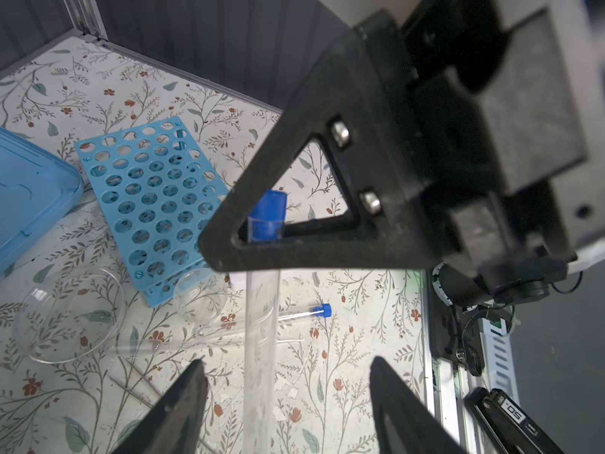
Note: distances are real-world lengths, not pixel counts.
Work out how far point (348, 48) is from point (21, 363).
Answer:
0.360 meters.
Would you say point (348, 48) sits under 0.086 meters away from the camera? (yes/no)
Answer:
Yes.
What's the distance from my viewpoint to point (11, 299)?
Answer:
0.245 meters.
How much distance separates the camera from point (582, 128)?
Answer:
0.051 meters.
